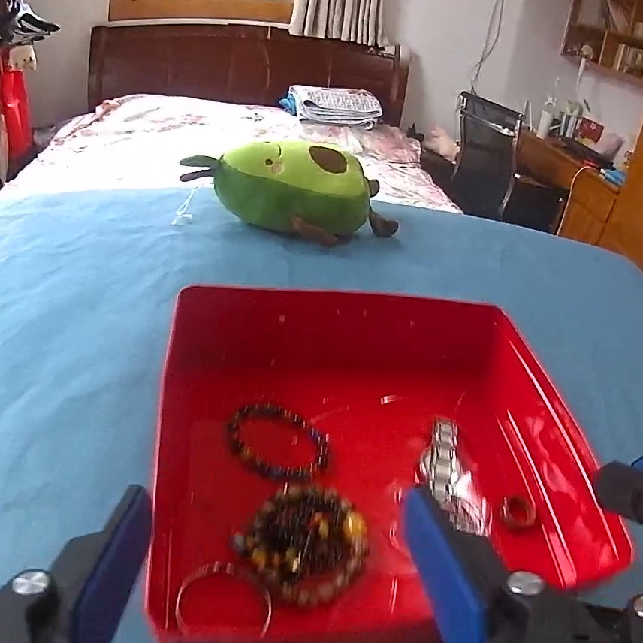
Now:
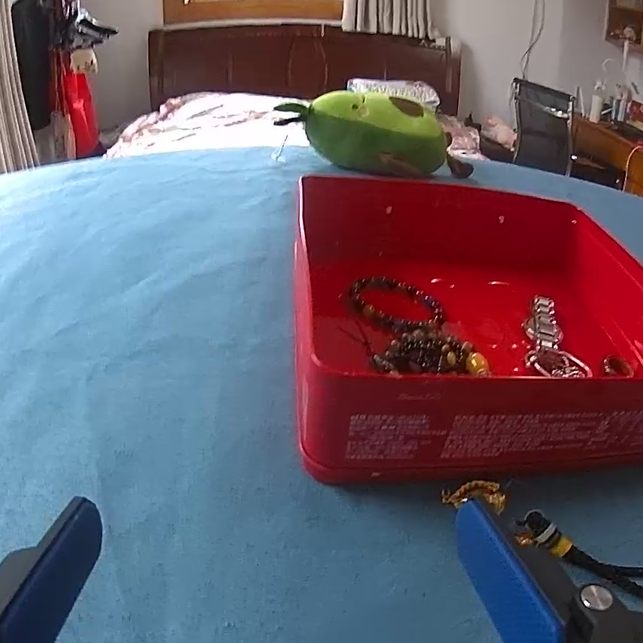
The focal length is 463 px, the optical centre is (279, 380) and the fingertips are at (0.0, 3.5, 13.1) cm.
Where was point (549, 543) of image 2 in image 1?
out of view
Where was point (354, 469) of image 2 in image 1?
out of view
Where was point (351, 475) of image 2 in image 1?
out of view
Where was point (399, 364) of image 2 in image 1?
[267, 537]
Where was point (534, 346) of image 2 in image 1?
[426, 488]
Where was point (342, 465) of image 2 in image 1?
out of view
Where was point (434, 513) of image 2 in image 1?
out of view
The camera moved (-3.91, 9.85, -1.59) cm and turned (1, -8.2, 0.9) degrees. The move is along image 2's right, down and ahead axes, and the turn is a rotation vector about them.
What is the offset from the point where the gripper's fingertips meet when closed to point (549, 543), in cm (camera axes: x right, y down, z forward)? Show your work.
Same point in image 1: out of view, so can't triangulate
Estimated depth ≈ 17.3 cm
Right of the camera ≈ 12.1 cm
Down from the camera ≈ 7.3 cm
From the fingertips = (right, down, depth) - fingertips = (12.1, 7.3, 17.3) - (0.0, 3.5, 13.1) = (12.1, 3.8, 4.2) cm
Would closing now pinch that exact spot? no
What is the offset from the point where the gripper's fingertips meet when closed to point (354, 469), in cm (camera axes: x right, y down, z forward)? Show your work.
Same point in image 1: out of view, so can't triangulate
Estimated depth ≈ 20.4 cm
Right of the camera = (x - centre x) × depth / focal length = (354 - 279) × 20.4 / 463 = 3.3 cm
Down from the camera = (y - centre y) × depth / focal length = (469 - 380) × 20.4 / 463 = 3.9 cm
From the fingertips = (right, down, depth) - fingertips = (3.3, 3.9, 20.4) - (0.0, 3.5, 13.1) = (3.3, 0.4, 7.3) cm
Would closing now pinch that exact spot? no
